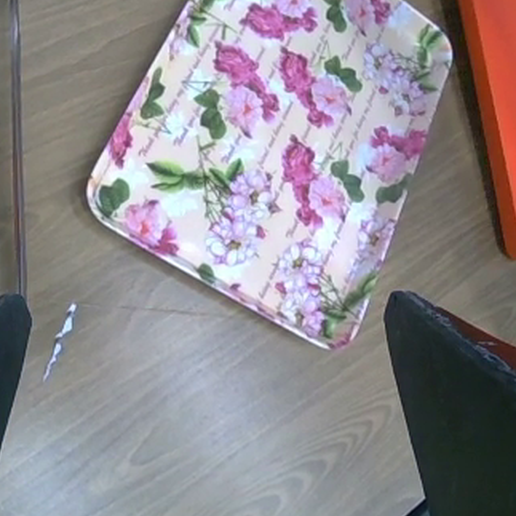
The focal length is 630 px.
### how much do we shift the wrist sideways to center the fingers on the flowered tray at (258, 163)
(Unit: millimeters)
That's 36 millimeters to the right.

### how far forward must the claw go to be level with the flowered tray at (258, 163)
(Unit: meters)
The flowered tray at (258, 163): 0.244 meters.

